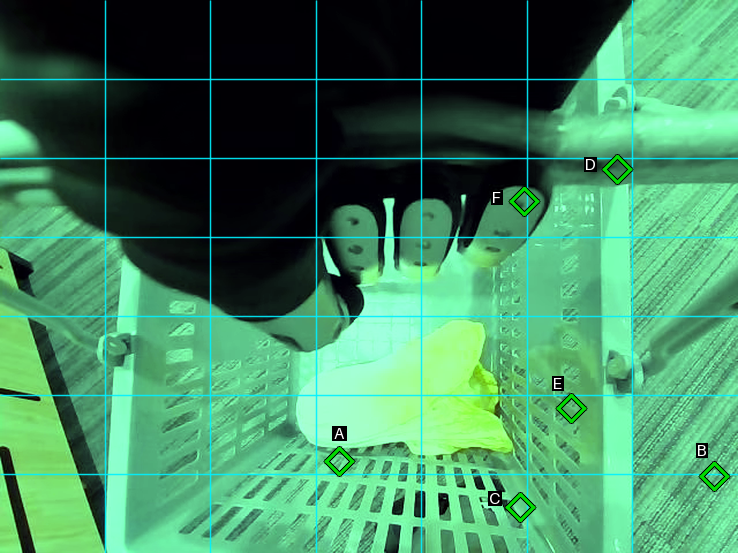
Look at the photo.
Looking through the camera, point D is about 6.4 centimetres away.
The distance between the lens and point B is 57.5 centimetres.
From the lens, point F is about 7.6 centimetres away.
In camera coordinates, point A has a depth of 30.2 centimetres.
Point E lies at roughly 18.5 centimetres from the camera.
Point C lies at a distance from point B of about 61.5 centimetres.
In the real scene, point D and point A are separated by 30.1 centimetres, point to point.
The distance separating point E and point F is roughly 15.7 centimetres.
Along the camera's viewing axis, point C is 24.3 centimetres out.
